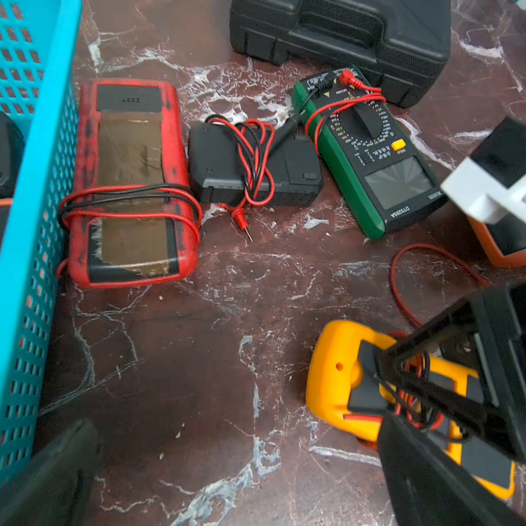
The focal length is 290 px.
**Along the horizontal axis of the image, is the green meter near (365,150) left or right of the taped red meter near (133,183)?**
right

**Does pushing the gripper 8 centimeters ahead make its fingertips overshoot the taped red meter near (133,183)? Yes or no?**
no

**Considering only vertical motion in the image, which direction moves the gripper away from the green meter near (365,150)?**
down

